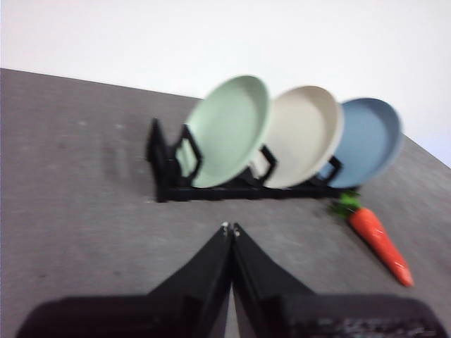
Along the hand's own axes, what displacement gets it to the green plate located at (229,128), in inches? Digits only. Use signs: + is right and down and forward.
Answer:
[-0.1, 2.0, 16.2]
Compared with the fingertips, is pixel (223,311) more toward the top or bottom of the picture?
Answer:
bottom
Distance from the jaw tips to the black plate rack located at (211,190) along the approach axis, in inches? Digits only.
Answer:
13.6
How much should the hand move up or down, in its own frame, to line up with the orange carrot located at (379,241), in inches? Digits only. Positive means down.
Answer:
8.4
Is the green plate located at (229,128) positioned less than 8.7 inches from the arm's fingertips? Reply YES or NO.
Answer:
NO
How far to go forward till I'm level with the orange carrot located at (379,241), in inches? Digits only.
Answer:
12.6
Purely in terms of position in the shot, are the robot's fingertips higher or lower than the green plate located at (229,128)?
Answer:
lower
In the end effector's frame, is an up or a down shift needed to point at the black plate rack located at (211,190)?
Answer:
down
